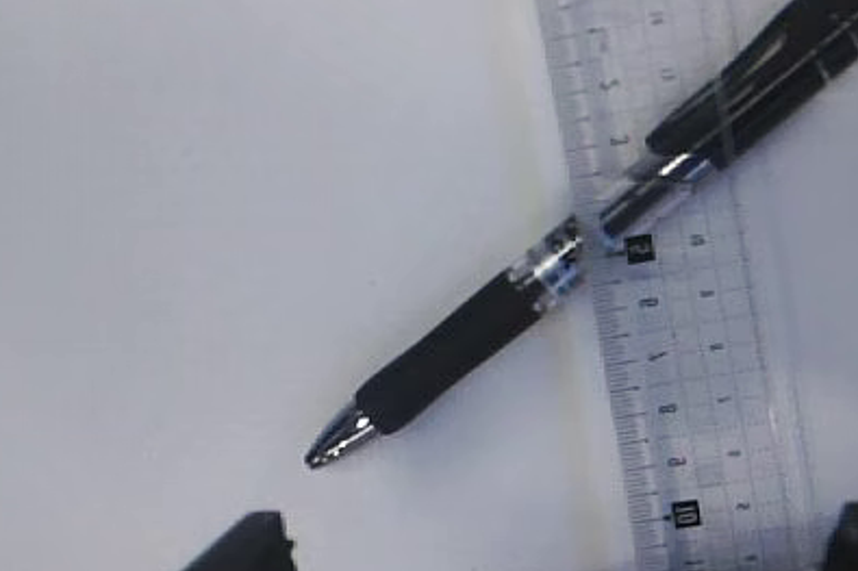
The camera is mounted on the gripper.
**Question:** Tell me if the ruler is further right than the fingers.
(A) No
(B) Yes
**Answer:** B

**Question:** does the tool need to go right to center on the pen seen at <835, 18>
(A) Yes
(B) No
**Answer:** A

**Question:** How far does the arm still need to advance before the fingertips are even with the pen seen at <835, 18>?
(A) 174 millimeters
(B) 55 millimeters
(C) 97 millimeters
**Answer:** C

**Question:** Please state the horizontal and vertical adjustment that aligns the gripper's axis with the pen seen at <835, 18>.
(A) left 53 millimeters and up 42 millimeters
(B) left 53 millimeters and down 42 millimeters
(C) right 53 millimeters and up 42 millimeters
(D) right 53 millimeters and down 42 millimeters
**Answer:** C

